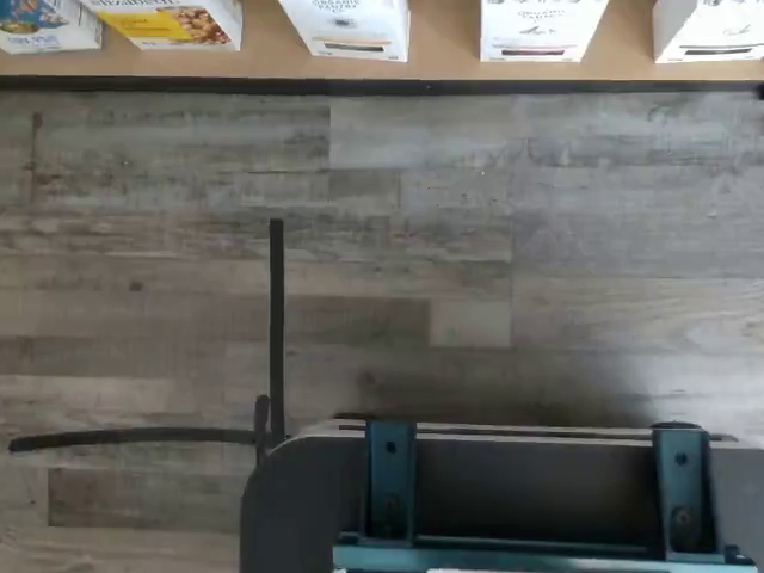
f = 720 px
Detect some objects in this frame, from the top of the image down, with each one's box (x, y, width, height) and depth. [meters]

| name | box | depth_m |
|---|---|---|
| yellow and white box | [281, 0, 128, 62] | 0.793 |
| white cardboard box | [480, 0, 128, 62] | 0.760 |

